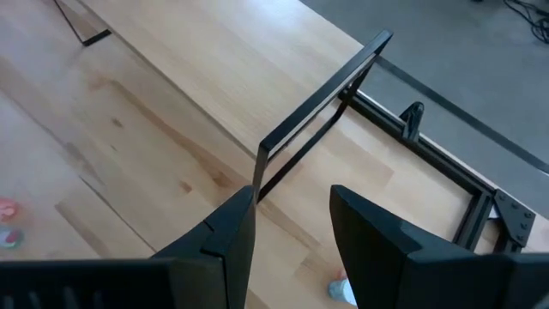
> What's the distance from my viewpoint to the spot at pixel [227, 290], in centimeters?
6.3 centimeters.
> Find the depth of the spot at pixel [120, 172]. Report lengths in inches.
14.8 inches.
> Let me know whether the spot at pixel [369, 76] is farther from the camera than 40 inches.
Yes.
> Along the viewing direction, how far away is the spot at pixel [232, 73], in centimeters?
28.8 centimeters.
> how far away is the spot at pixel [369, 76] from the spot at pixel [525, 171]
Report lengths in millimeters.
962 millimeters.
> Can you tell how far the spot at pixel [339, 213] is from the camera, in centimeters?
9.4 centimeters.
